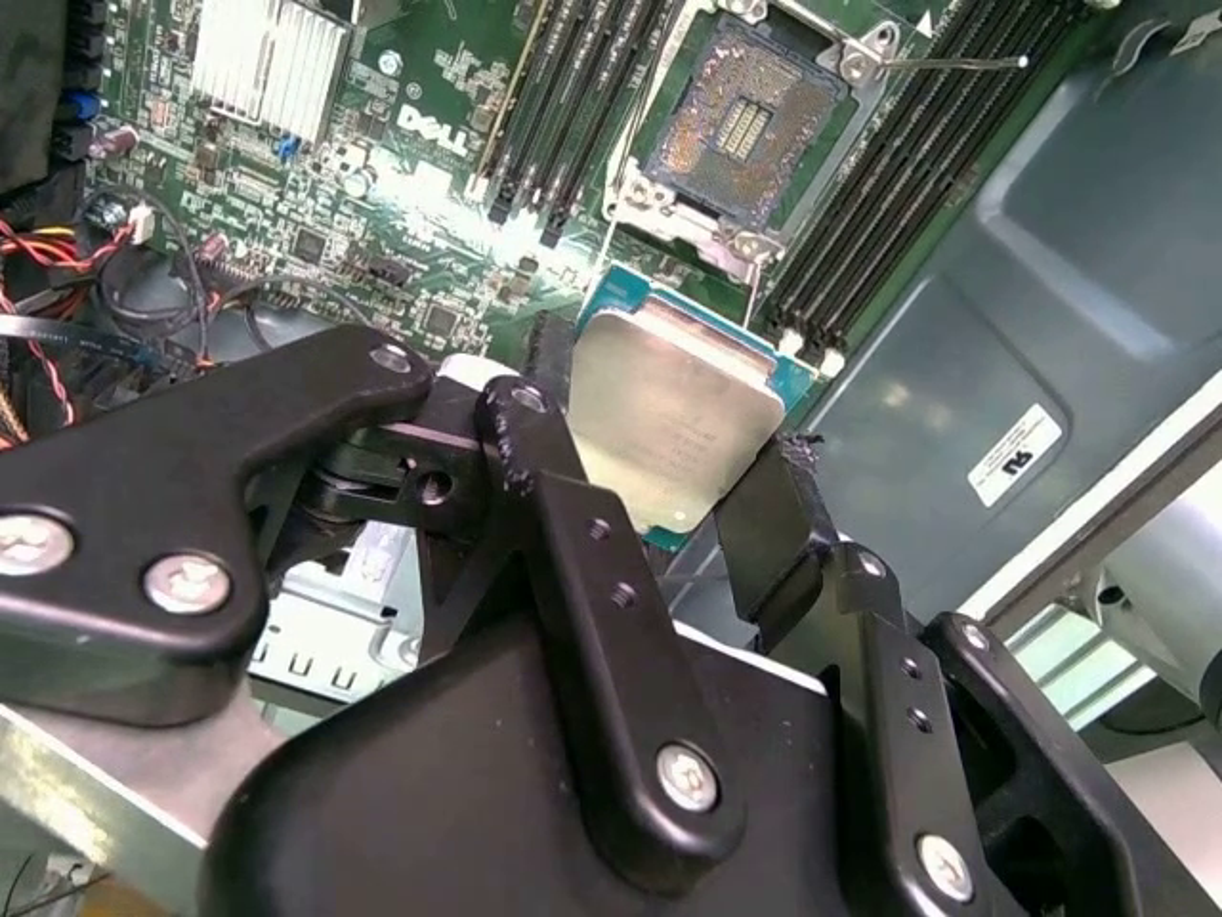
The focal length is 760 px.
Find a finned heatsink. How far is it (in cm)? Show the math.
Pixel: (268, 67)
Edge pixels: (198, 42), (335, 79)
Apparent span = √((335 - 198)² + (79 - 42)²) = 142 px
Physical span ≈ 4.5 cm
Depth = focal length · physical span / apparent span = 760 · 4.5 / 142 = 24.1 cm
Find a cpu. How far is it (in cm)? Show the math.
Pixel: (669, 430)
Edge pixels: (571, 351), (748, 465)
Apparent span = √((748 - 571)² + (465 - 351)²) = 211 px
Physical span ≈ 4.3 cm
Depth = focal length · physical span / apparent span = 760 · 4.3 / 211 = 15.5 cm
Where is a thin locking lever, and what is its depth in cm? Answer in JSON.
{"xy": [955, 63], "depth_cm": 25.2}
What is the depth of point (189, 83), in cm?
26.5
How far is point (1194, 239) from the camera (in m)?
0.194
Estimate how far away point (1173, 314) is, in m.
0.190
